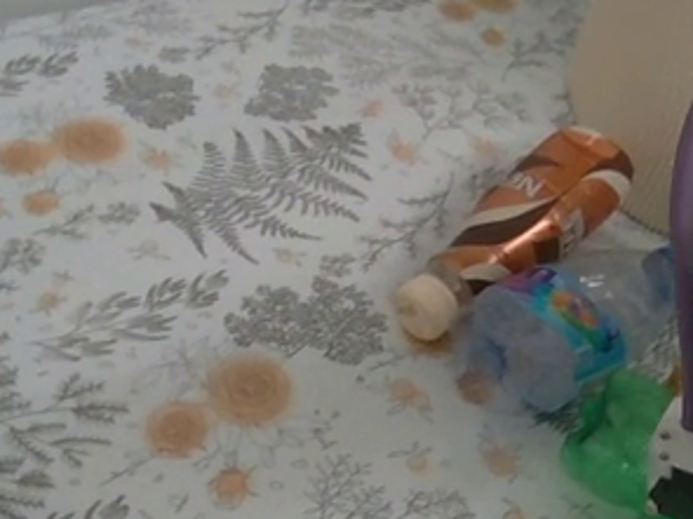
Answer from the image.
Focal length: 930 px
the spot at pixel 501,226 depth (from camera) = 497 mm
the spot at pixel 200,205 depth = 529 mm
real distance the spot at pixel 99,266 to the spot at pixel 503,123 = 299 mm
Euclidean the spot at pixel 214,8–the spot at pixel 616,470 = 430 mm
